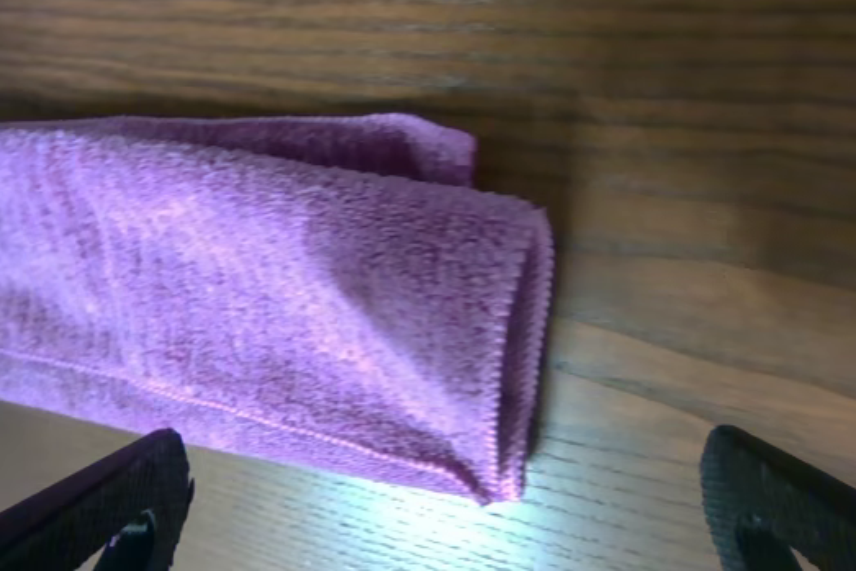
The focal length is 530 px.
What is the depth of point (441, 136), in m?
0.14
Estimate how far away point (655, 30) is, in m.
0.12
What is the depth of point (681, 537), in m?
0.14
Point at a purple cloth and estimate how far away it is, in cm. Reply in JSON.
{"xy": [251, 282], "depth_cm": 14.8}
